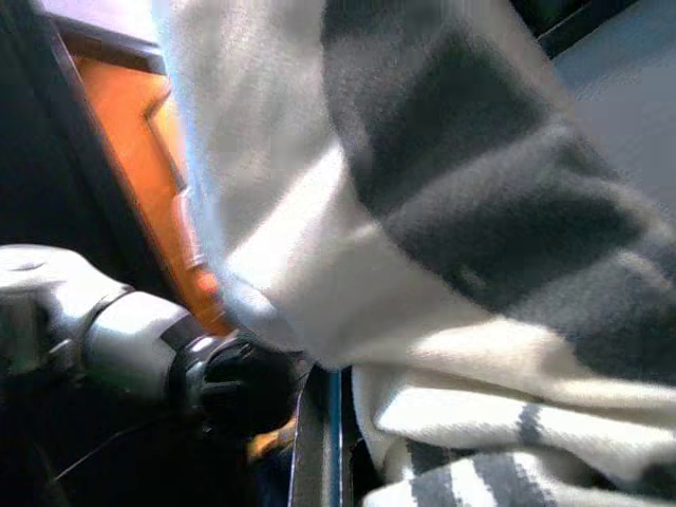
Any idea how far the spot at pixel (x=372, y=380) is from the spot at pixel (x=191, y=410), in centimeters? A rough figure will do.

25

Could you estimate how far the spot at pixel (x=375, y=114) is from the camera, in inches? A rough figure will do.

3

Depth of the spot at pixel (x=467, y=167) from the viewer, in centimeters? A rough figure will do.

6

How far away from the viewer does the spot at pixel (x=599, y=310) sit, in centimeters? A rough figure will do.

6

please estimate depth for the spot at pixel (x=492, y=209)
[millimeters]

62

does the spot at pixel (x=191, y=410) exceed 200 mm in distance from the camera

Yes.

